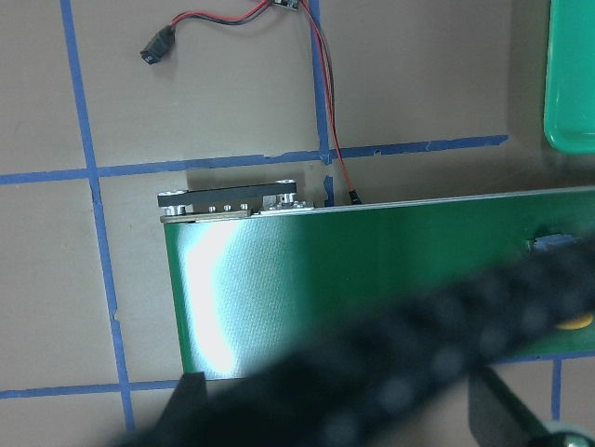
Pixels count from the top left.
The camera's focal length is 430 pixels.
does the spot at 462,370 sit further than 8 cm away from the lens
yes

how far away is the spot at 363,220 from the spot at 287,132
Measured in 3D, the distance from the spot at 287,132 to the spot at 363,220 is 12.5 cm.

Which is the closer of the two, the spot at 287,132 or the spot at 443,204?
Between the spot at 287,132 and the spot at 443,204, the one that comes first in depth is the spot at 443,204.

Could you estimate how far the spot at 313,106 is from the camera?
Relative to the camera, the spot at 313,106 sits at a depth of 43.0 cm.

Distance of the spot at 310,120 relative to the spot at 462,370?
The Euclidean distance from the spot at 462,370 to the spot at 310,120 measures 29.1 cm.

